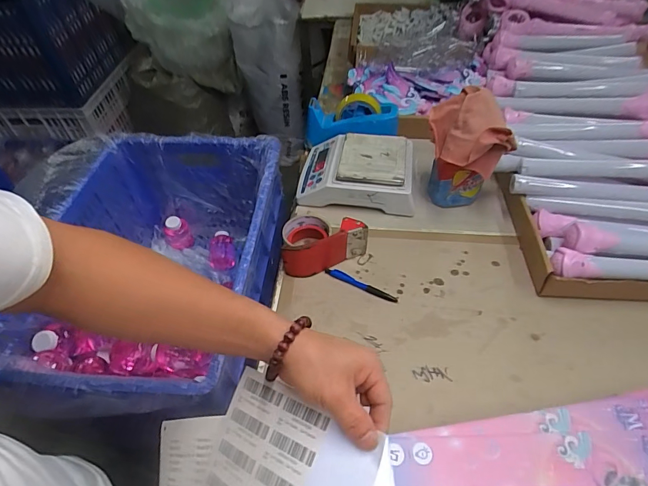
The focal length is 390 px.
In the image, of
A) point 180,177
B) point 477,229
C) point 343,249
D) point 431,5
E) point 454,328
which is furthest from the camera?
point 431,5

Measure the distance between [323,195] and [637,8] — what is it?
1075 mm

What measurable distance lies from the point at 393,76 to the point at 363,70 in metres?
0.126

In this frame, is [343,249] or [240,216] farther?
[240,216]

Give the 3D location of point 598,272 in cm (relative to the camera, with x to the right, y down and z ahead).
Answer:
(40.9, 4.4, 58.3)

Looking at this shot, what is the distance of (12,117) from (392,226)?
2.012m

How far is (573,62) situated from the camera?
0.956 meters

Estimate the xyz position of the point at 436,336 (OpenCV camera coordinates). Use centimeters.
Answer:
(16.7, 14.0, 58.3)

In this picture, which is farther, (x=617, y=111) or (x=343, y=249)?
(x=617, y=111)

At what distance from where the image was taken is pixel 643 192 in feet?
2.181

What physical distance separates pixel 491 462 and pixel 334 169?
1.749 ft

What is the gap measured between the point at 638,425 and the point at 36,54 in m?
2.113

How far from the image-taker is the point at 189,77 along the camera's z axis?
1864mm

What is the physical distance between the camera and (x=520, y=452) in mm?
394

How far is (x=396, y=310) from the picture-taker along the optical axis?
0.617 meters

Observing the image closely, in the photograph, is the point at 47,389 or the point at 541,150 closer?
the point at 47,389

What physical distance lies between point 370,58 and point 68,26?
1.438 meters

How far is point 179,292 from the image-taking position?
0.334 meters

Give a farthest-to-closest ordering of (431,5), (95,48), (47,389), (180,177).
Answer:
(95,48), (431,5), (180,177), (47,389)

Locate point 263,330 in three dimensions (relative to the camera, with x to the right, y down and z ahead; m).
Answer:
(-0.051, 0.074, 0.329)

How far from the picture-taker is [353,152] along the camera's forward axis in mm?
767

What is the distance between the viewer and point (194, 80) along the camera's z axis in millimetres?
1870

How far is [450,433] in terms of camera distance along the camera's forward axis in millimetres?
408
